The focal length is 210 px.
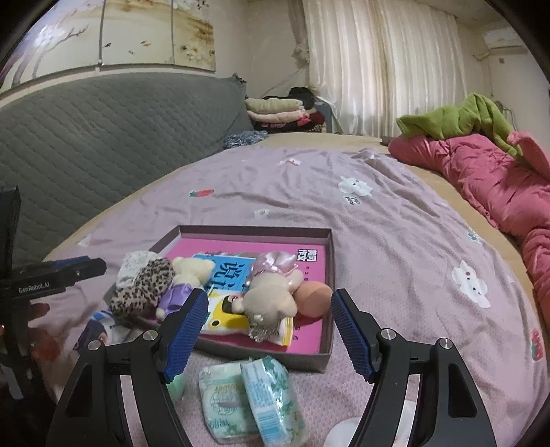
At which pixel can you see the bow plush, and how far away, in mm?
(272, 292), 188 mm

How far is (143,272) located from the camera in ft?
0.81

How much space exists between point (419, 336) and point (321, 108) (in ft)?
8.63

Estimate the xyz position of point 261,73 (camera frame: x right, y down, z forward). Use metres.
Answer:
(-0.134, -2.135, 2.194)

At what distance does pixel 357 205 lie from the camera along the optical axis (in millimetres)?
443

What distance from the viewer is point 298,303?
0.21 m

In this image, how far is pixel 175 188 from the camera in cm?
64.9

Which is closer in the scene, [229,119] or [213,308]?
[213,308]

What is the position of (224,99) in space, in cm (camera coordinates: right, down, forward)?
(-34.4, -101.4, 131.5)

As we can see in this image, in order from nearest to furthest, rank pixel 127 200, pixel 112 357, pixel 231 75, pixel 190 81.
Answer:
1. pixel 112 357
2. pixel 127 200
3. pixel 190 81
4. pixel 231 75

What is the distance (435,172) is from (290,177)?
26.04 inches

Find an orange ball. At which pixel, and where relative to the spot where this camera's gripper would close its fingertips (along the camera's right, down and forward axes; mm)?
(313, 299), offset (41, 28, 76)

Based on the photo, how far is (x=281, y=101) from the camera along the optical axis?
1617mm

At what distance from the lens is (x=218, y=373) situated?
0.515 feet

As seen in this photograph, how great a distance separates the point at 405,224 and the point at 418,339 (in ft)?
0.85

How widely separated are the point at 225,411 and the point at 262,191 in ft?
1.62

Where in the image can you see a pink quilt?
(481,172)

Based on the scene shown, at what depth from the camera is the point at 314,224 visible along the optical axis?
1.318 feet

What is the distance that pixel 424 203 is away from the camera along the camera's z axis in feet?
1.37

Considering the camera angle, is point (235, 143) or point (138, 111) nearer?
point (138, 111)
